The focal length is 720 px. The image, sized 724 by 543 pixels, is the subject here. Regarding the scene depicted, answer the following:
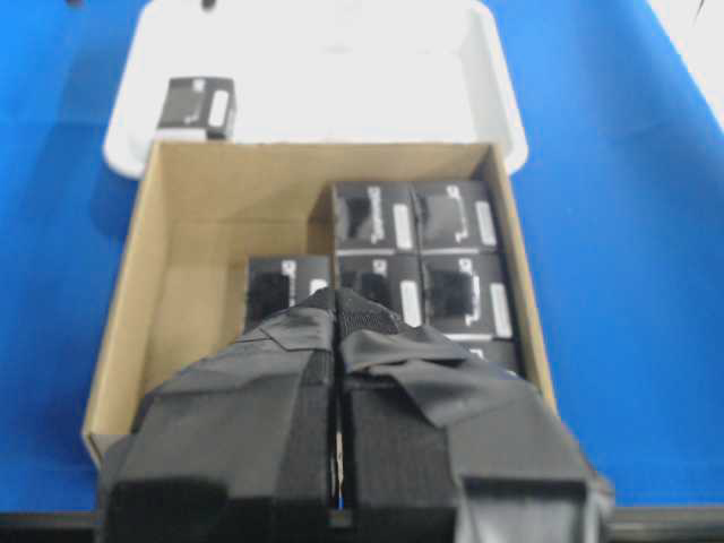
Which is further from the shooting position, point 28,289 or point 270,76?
point 270,76

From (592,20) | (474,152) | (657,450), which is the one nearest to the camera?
(657,450)

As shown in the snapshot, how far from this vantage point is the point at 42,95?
50.4 centimetres

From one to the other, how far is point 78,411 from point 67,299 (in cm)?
7.1

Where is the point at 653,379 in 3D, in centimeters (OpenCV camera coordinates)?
(15.8, 5.9, 37.3)

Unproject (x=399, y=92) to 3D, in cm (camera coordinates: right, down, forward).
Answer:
(3.7, -12.6, 51.7)

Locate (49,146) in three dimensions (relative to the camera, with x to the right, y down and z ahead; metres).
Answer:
(-0.197, -0.079, 0.471)

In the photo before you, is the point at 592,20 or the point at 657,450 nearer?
the point at 657,450

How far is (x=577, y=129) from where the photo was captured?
0.498 meters

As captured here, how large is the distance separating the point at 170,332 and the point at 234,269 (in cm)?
5.3

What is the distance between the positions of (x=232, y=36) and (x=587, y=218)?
0.954ft

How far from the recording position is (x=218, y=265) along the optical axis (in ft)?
1.357

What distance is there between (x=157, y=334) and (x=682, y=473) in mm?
271

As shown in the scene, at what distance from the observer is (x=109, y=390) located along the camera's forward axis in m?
0.307

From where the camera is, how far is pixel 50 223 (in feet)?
1.407

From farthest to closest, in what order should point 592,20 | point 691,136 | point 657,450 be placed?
point 592,20 > point 691,136 > point 657,450

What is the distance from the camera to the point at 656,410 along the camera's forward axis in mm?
362

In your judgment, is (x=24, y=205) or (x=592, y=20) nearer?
(x=24, y=205)

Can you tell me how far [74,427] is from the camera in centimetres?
34.6

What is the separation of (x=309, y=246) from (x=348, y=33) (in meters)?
0.203

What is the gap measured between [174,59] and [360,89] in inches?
5.53

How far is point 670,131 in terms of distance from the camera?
0.498 metres

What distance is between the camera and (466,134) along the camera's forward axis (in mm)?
492
